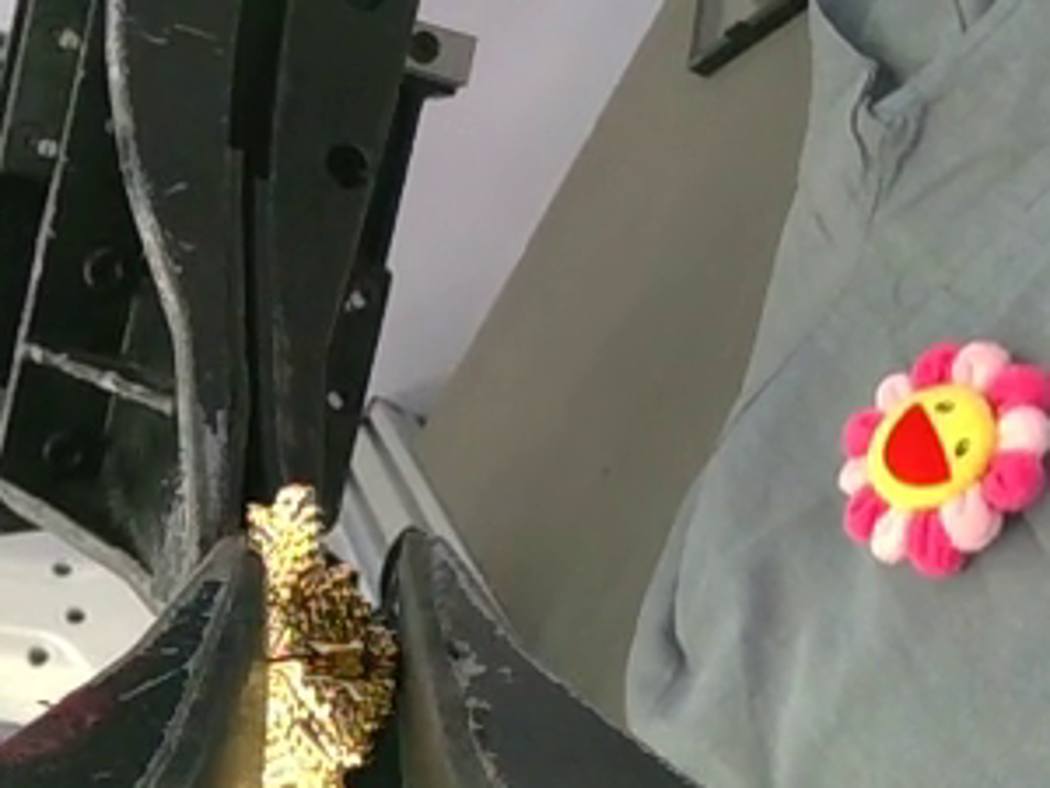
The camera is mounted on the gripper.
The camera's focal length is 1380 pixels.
Question: I'm curious how wide the round plush flower brooch is.
A: 180 millimetres
B: 112 millimetres
C: 69 millimetres
Answer: C

